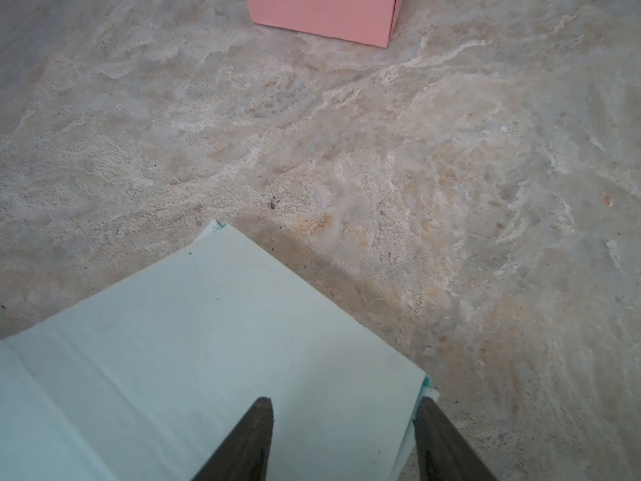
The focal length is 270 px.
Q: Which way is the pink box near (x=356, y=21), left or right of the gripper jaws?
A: right
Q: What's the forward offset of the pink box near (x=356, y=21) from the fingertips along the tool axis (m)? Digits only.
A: 0.268
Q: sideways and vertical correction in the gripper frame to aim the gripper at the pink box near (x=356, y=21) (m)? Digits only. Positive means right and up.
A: (0.022, 0.162)
